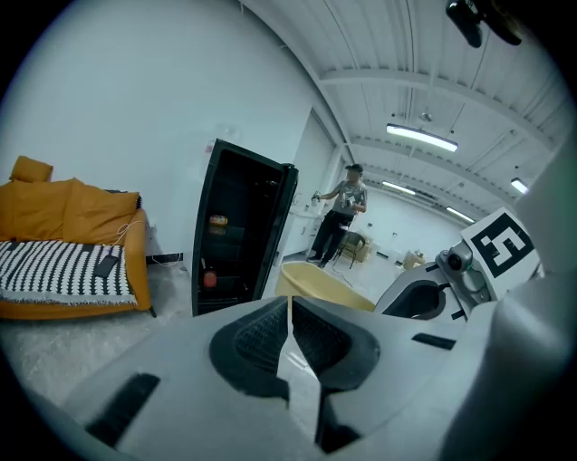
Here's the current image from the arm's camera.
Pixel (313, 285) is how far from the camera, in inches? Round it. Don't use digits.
Ten inches
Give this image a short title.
Gripper's view of a bright indoor workspace
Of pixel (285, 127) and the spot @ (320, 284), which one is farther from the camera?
Pixel (285, 127)
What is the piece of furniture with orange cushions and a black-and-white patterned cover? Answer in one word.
Sofa
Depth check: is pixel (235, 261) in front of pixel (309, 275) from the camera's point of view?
No
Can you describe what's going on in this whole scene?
A wide-angle camera looks past a gripper into a bright, white-walled room with a high ceiling and strip lights. An orange sofa with a patterned throw sits on the left, and a tall black cabinet stands open near the middle. A person in a cap is standing further back, behind a pale yellow object.
